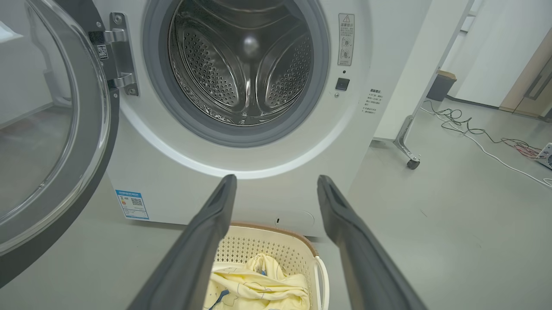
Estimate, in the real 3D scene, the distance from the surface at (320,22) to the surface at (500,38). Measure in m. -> 3.362 m
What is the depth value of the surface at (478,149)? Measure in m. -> 1.499 m
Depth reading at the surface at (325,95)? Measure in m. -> 0.414 m
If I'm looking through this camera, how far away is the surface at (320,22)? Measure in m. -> 0.344 m
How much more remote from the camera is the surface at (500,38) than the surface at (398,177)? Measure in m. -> 1.253 m
